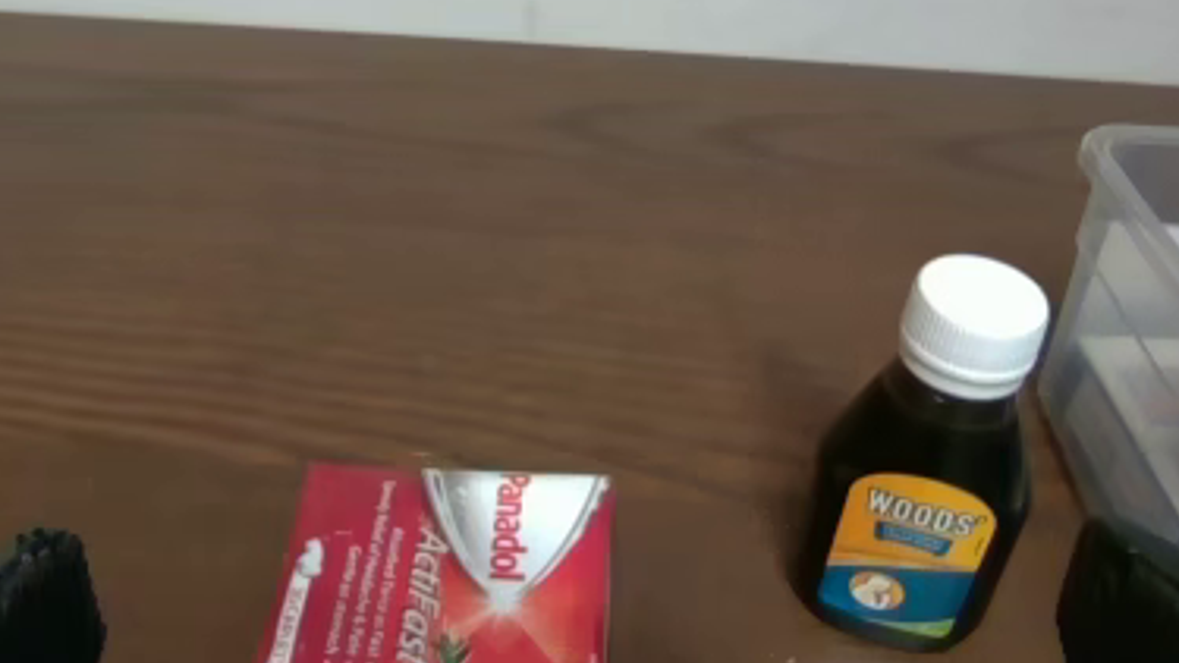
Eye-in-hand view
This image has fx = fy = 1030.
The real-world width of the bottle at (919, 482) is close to 46 mm.
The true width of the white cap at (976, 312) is 30 mm.
